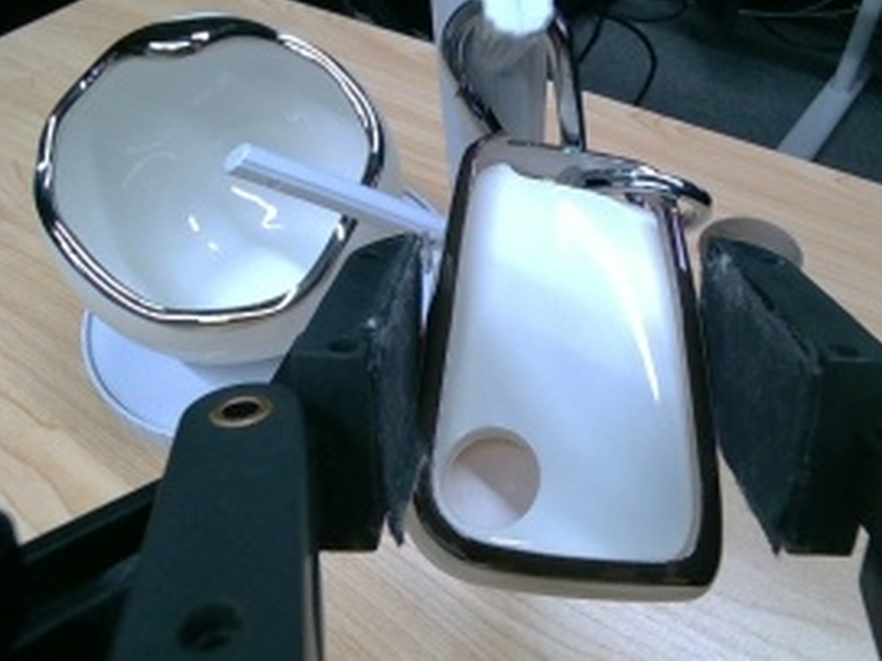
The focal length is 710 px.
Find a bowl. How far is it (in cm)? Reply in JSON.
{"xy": [200, 258], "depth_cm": 30.5}
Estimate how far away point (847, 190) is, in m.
0.377
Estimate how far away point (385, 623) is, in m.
0.235
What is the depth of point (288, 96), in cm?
28.9
